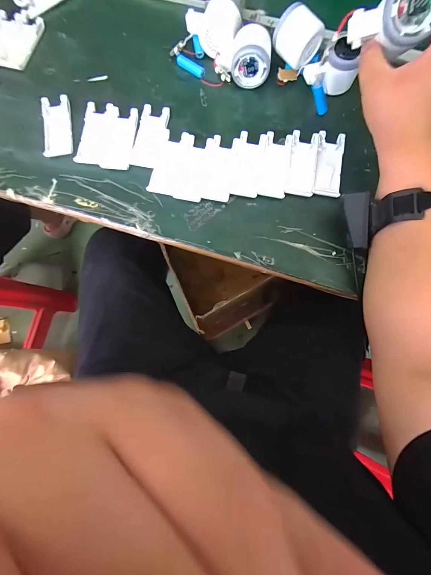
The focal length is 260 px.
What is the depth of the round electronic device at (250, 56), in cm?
40.7
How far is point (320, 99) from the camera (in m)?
0.39
